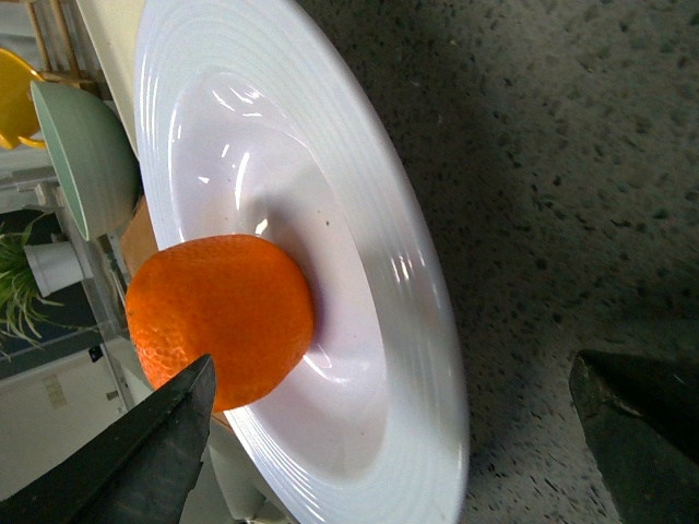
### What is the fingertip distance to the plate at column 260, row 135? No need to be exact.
10 cm.

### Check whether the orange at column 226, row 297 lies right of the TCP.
nope

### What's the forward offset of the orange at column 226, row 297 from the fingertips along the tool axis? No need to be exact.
It's 5 cm.

